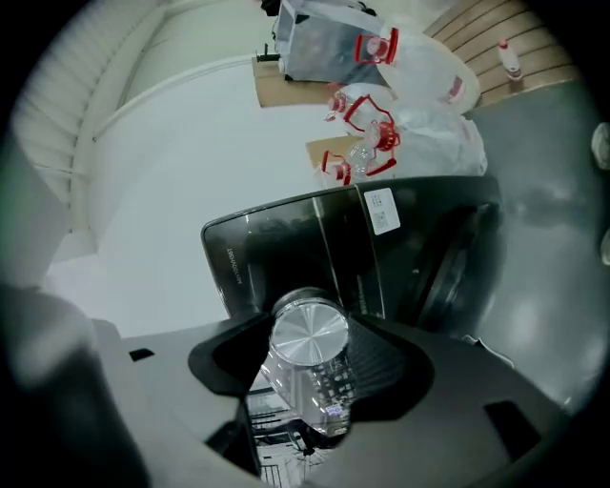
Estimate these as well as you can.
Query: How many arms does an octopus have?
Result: Eight
Query: What depth does the camera see the surface at (287, 150) at?
Result: I'd say 31.0 inches.
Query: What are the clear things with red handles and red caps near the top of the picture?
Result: Large plastic bottles
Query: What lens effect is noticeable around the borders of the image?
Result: Fisheye distortion with dark corners
Query: Tell me the distance from the viewpoint to the surface at (392, 137).
Result: 10.5 inches or so.
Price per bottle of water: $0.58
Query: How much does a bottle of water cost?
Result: A bottle of water costs $0.58.
Query: Estimate the distance that separates the silver dial at pixel (310, 335) and the surface at (201, 184).
Result: Straight line: 37.7 inches.
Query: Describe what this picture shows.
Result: A fisheye view looks down on a dark, glossy appliance with a round silver knob, with clear red-handled plastic bottles and a box beyond it.
